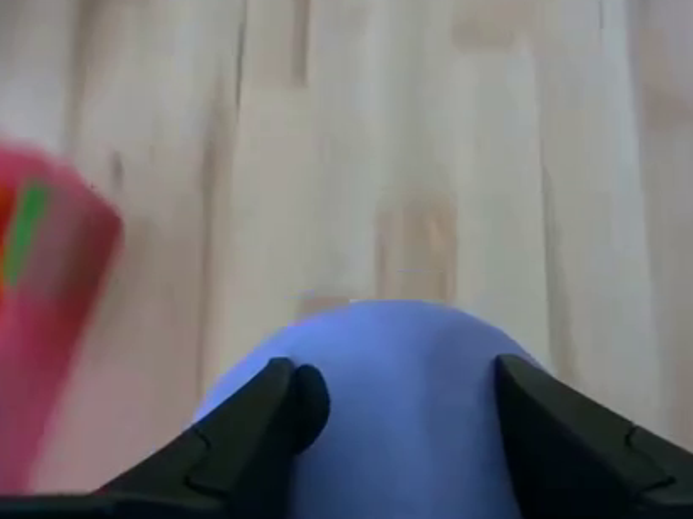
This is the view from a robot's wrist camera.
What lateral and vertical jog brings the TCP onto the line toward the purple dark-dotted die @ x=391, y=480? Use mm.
Left: 3mm; down: 1mm

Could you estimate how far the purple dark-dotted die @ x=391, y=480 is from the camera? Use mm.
83mm

